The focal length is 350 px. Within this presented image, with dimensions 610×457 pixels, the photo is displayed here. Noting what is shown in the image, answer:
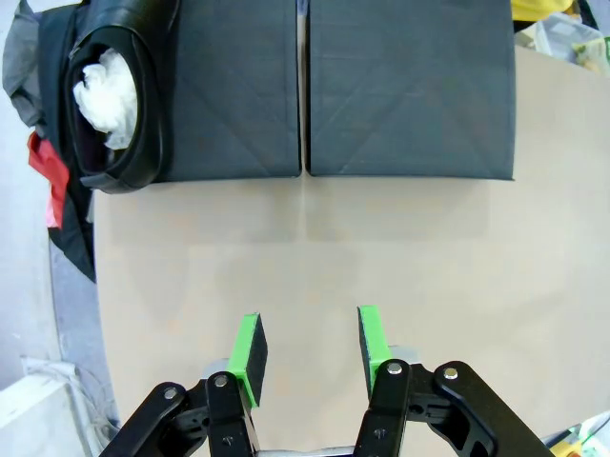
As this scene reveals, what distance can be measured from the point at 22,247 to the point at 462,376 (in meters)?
1.834

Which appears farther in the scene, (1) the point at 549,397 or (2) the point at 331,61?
(1) the point at 549,397

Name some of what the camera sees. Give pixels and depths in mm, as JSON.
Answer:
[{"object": "stand", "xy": [233, 86], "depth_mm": 290}]

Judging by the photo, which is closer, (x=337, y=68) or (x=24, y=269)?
(x=337, y=68)

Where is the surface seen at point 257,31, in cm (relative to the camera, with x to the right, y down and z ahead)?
(-4.5, -18.3, 27.6)

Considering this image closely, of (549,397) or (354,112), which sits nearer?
(354,112)

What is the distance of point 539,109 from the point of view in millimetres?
379

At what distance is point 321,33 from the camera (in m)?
0.279

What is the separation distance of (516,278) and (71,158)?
2.959ft

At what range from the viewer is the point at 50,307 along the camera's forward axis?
127.2 centimetres

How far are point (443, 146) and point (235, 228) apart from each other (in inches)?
9.21

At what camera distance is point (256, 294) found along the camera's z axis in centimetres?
37.9

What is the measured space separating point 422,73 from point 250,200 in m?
0.223

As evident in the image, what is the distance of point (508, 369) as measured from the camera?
39.1 cm

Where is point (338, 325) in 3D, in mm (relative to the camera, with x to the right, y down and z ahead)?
(36, 104, 382)

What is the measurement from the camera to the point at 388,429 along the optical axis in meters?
0.075

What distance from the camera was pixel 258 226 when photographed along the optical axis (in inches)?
14.81

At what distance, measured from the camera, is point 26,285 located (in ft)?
4.152
